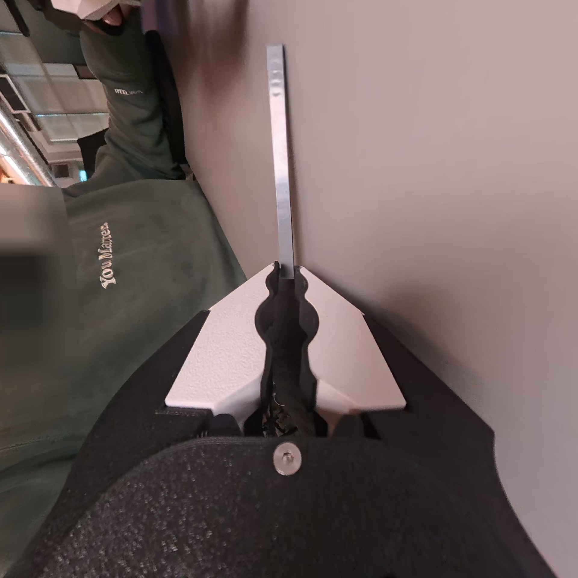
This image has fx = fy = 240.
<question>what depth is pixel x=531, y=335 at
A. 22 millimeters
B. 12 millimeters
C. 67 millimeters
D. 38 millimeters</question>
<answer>C</answer>
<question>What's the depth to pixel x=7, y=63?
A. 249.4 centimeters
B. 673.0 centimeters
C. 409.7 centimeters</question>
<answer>C</answer>
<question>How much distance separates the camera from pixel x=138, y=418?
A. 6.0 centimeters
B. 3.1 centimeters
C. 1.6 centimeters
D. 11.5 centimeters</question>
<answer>A</answer>
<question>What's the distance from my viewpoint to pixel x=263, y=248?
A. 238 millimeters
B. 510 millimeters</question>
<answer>A</answer>
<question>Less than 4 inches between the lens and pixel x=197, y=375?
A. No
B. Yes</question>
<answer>B</answer>
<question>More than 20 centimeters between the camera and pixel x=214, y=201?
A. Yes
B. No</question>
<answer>A</answer>
